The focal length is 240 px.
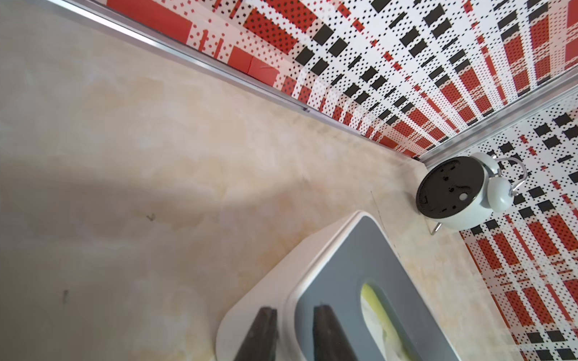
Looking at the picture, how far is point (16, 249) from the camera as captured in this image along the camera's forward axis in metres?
0.10

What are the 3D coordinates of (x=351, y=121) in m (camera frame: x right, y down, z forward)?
(0.115, -0.101, 0.444)

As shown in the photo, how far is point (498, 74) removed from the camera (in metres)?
0.45

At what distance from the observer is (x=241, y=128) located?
0.23 metres

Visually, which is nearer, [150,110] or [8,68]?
[8,68]

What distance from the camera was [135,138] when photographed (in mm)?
157

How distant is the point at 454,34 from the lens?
1.142 feet

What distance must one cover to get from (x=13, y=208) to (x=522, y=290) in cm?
79.0

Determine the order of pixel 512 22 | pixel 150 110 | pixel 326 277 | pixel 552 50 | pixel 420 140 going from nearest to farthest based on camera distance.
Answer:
pixel 326 277, pixel 150 110, pixel 512 22, pixel 552 50, pixel 420 140

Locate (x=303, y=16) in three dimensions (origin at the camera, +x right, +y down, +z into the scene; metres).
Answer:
(0.016, -0.174, 0.277)

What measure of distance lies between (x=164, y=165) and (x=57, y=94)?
0.211ft

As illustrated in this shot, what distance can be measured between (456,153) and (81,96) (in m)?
0.73

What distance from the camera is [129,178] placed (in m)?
0.14

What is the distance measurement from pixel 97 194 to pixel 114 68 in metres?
0.09

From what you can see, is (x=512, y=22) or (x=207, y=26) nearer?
(x=207, y=26)

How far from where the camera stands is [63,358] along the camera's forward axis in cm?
9.7

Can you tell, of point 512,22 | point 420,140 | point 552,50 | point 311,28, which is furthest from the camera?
point 420,140

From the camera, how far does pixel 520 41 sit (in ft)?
1.27

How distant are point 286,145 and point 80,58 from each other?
171 millimetres

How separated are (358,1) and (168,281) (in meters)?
0.32

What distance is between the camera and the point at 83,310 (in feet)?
0.35

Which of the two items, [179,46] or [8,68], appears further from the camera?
[179,46]

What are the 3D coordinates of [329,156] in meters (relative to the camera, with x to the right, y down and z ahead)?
(0.053, -0.028, 0.314)
